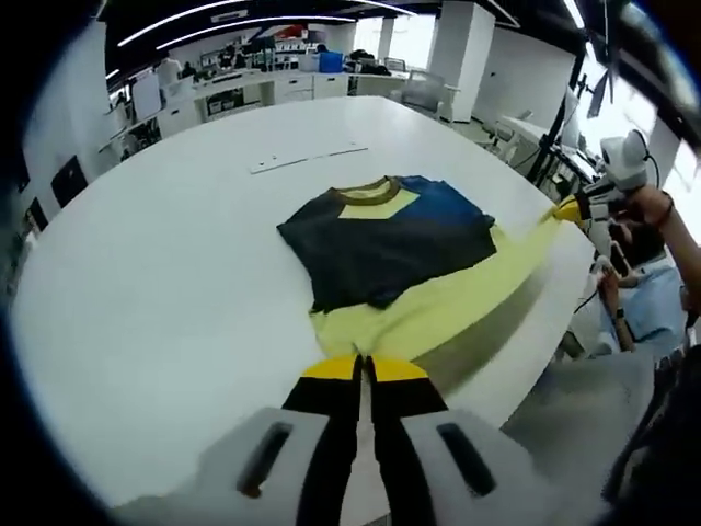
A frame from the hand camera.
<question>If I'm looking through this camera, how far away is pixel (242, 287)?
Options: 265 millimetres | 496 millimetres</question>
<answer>265 millimetres</answer>
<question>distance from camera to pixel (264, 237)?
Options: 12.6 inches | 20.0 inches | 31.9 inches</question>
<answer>12.6 inches</answer>
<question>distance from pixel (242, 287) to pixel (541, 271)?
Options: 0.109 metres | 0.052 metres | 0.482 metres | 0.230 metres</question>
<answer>0.482 metres</answer>
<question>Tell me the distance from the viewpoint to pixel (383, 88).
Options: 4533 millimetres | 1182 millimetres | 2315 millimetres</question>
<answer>2315 millimetres</answer>
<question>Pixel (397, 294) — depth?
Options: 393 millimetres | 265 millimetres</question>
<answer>265 millimetres</answer>
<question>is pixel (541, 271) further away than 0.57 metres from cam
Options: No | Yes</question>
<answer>No</answer>
